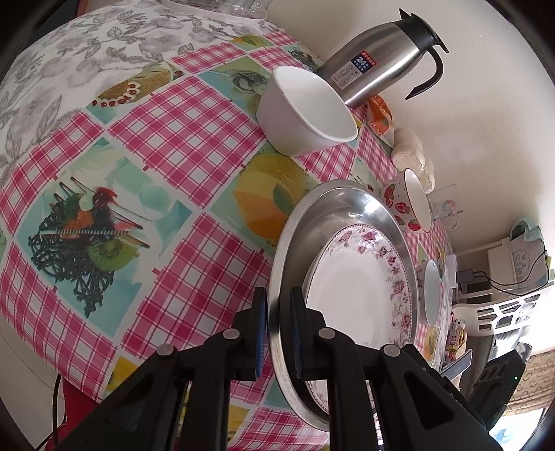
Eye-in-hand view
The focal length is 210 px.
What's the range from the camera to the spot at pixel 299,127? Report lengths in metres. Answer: 0.174 m
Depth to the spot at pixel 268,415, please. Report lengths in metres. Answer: 0.144 m
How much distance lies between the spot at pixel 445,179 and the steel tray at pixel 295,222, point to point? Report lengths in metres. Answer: 0.680 m
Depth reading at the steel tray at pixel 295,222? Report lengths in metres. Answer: 0.135 m
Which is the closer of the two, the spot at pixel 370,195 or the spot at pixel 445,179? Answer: the spot at pixel 370,195
